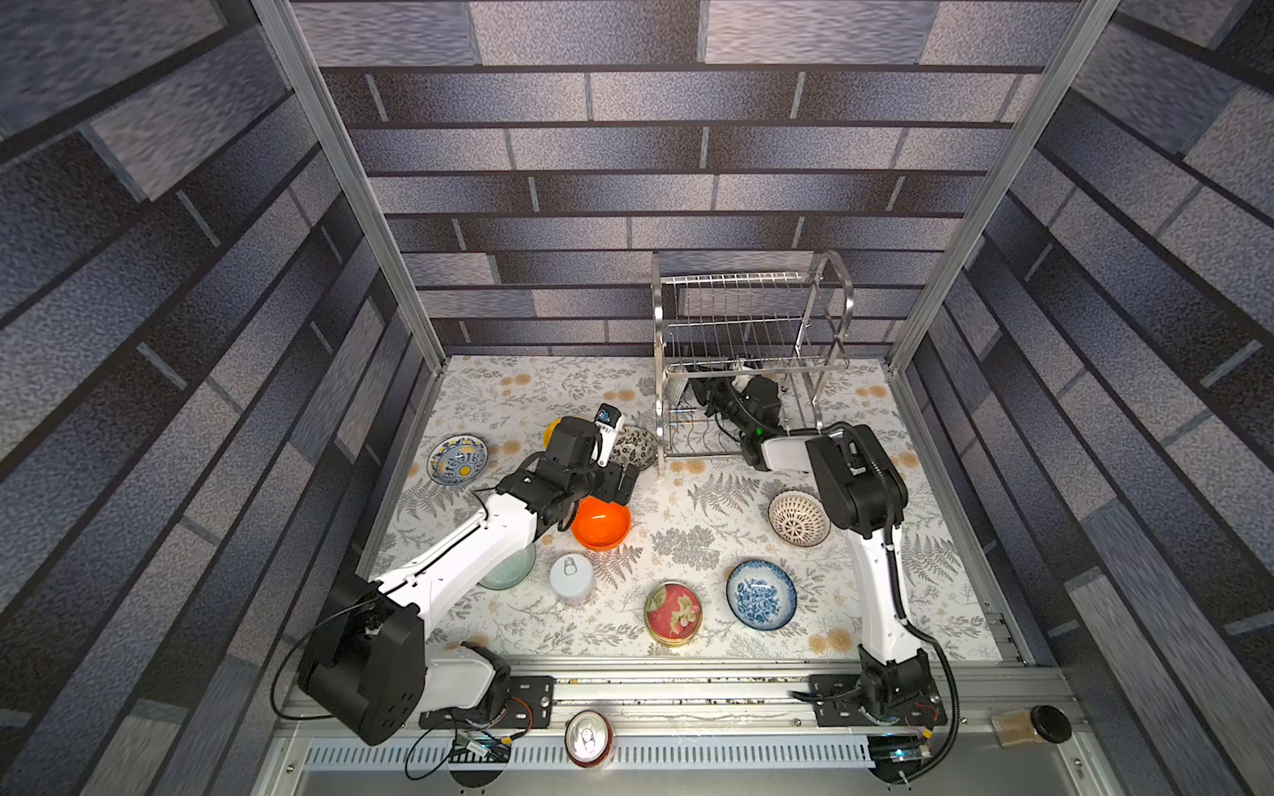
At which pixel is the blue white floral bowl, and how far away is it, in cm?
(762, 594), 85.3 cm
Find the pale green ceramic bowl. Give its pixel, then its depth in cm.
(511, 572), 87.8 cm
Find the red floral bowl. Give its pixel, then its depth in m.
(673, 611), 0.813 m
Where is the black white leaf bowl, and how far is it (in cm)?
(637, 446), 104.4 cm
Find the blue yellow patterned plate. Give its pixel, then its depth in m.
(458, 458), 1.036 m
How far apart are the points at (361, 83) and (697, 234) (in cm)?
64.4
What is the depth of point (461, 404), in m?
1.15
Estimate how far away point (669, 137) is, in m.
0.87
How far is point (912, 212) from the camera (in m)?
0.97
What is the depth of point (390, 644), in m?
0.41
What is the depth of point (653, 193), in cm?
94.9
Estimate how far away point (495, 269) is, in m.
1.07
